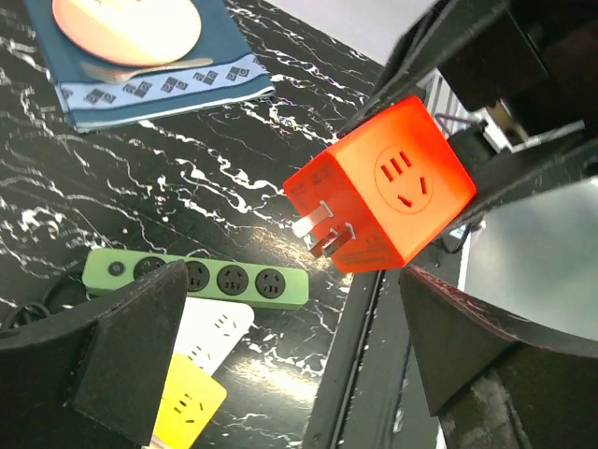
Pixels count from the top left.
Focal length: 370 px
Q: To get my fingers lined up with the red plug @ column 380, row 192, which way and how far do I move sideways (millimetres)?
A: 35 millimeters to the right.
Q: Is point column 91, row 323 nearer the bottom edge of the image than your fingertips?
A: Yes.
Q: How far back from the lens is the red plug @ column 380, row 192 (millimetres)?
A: 152 millimeters.
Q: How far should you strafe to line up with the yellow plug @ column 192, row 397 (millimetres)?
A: 90 millimeters to the left.
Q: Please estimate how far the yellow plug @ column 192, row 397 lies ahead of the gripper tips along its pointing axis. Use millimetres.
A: 7 millimeters.
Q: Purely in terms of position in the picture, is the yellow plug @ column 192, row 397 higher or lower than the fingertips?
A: Lower.
